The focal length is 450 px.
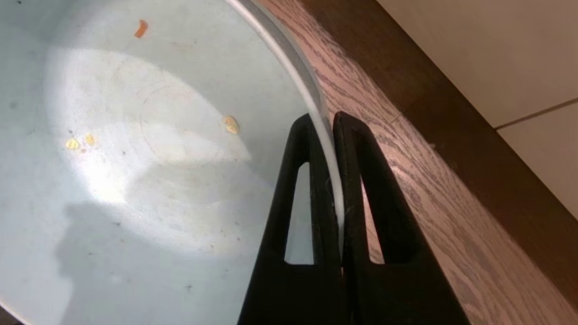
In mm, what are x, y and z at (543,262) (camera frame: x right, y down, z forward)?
(385, 152, 673)

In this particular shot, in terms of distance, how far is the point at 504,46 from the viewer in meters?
0.430

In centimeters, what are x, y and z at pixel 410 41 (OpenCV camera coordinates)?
(19.7, -19.5, 70.9)

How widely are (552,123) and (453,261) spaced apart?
0.950ft

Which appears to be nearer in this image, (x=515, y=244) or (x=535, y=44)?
(x=535, y=44)

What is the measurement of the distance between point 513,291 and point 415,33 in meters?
0.411

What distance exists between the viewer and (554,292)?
0.668 meters

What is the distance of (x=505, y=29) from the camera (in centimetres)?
41.0

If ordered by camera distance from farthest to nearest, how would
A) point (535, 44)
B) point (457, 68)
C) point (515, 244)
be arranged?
point (515, 244), point (457, 68), point (535, 44)

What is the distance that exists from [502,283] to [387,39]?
0.416m

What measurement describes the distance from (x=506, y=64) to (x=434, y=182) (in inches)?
10.73

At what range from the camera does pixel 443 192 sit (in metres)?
0.685

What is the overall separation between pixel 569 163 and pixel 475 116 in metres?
0.229

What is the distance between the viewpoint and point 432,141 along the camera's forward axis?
2.278ft

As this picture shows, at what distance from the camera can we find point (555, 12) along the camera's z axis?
1.137 feet

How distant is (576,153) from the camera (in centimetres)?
45.6

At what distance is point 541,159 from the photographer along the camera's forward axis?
525 mm

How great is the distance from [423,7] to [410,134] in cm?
23.7

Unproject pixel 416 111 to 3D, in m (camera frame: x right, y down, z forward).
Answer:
(0.202, -0.080, 0.700)

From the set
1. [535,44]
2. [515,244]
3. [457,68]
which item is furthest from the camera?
[515,244]

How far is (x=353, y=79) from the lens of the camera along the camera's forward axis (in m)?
0.706
